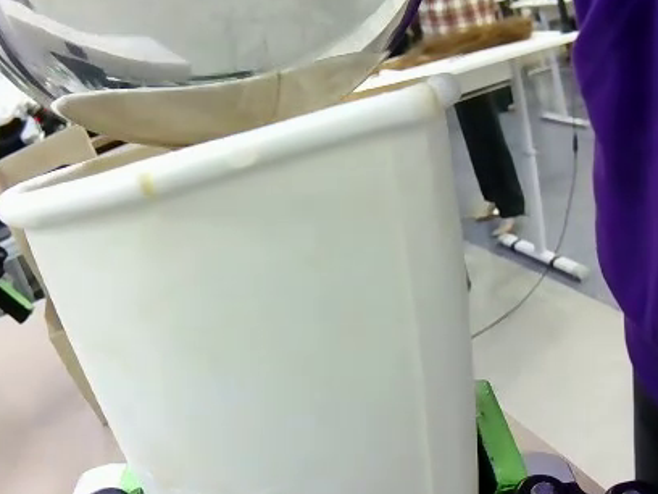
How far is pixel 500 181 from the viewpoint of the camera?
2.532 m

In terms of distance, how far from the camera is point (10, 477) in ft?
1.320

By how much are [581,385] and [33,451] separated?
59.75 inches

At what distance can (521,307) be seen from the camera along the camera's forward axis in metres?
2.027

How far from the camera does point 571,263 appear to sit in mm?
2104

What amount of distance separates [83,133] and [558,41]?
166.3cm

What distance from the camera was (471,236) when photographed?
8.745 ft

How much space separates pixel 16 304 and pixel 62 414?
11.2cm

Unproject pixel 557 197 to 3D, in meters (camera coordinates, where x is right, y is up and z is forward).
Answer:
(1.135, 0.246, 2.769)

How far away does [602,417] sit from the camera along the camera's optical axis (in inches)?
56.19

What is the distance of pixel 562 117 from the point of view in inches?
154.19

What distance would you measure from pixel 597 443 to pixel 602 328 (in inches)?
20.12

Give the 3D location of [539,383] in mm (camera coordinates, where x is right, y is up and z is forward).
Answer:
(627, -398, 1635)

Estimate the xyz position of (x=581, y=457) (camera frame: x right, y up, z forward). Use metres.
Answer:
(0.647, -0.526, 1.332)

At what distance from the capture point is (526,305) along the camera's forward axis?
202.0 centimetres

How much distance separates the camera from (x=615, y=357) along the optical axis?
162.3 cm
